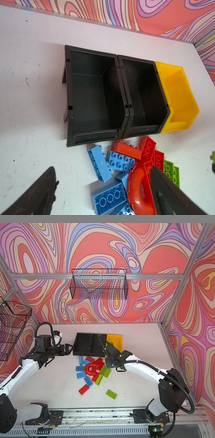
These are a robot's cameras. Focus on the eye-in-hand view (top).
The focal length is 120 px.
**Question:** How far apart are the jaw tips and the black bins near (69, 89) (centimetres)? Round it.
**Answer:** 16

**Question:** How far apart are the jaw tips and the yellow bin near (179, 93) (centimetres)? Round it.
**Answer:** 40

